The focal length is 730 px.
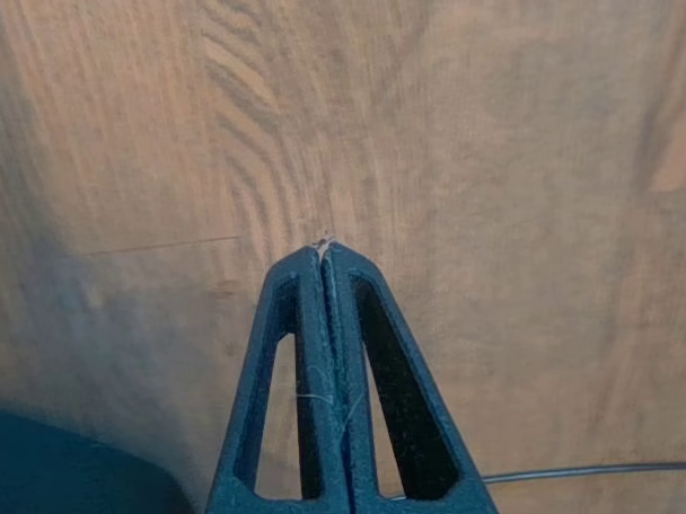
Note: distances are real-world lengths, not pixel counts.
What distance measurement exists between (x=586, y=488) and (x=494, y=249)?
0.857ft

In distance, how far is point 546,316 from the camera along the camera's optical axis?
523 mm

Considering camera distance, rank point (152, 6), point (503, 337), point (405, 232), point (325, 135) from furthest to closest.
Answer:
point (503, 337) → point (405, 232) → point (325, 135) → point (152, 6)

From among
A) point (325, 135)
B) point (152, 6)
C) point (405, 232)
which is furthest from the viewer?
point (405, 232)

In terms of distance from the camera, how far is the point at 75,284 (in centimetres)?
48.9

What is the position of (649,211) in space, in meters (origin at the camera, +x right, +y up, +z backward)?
(0.192, 0.027, -0.485)

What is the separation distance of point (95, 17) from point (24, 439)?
0.950 ft

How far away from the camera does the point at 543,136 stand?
452 mm

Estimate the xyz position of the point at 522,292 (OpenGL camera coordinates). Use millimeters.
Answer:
(121, -26, -511)

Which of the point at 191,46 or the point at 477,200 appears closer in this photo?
the point at 191,46

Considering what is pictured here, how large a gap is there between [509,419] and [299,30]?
0.339 m

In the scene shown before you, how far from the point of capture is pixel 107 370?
531 mm

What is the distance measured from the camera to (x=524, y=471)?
0.607 meters

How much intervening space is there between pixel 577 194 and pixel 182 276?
0.261 m

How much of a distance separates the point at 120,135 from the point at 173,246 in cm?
8.2

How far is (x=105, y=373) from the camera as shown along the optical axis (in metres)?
0.532

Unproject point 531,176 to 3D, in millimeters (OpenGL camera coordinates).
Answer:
(115, 48, -465)

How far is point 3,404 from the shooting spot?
1.781 feet

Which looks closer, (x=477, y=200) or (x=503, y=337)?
(x=477, y=200)

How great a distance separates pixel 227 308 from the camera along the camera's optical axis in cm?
50.6

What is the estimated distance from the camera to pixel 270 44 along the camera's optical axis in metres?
0.413

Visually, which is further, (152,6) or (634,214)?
(634,214)

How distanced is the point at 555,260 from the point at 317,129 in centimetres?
18.5
